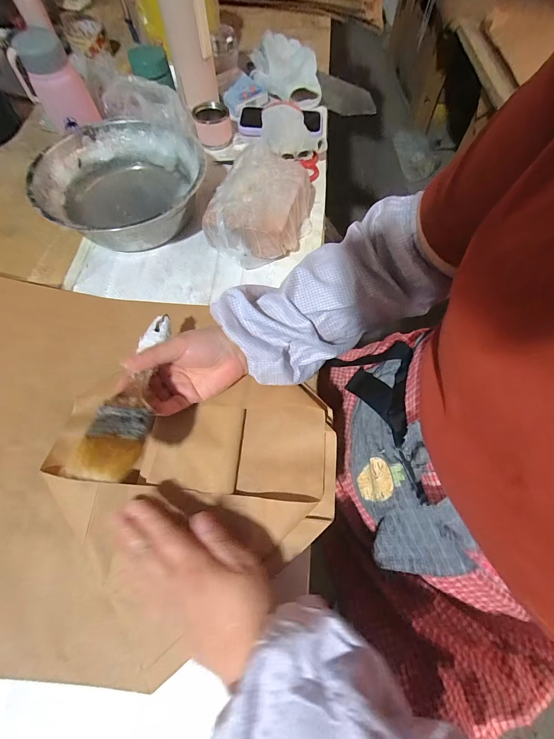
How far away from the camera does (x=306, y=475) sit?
29.9 cm

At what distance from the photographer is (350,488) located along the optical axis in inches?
14.30

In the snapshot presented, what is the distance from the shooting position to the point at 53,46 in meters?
0.424

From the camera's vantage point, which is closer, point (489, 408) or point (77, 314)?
point (489, 408)

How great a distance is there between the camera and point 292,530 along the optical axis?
0.277 m

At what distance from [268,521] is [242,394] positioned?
131 mm

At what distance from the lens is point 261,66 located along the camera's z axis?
2.052ft

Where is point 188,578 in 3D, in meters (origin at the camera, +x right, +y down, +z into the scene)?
(-0.066, 0.156, 0.225)

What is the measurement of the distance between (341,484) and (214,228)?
37.6 centimetres

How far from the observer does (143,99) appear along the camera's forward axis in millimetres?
497

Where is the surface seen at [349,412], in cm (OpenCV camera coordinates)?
(10.0, 6.0, 41.9)

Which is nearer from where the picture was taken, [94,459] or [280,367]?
[94,459]

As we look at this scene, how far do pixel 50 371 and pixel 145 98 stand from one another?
47.4 centimetres

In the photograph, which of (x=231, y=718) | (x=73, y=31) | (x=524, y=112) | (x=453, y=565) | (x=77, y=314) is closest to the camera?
(x=231, y=718)

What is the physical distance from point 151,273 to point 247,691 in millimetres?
446

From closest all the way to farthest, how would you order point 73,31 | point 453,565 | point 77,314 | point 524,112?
point 524,112
point 453,565
point 77,314
point 73,31

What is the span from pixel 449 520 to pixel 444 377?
101mm

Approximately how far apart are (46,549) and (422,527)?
0.336 meters

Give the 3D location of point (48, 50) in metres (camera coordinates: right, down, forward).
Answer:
(-0.322, -0.448, 0.425)

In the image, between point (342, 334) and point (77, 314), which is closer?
point (342, 334)

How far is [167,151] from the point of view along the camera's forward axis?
471 millimetres

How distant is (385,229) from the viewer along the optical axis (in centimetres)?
29.1

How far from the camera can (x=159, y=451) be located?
31.0cm
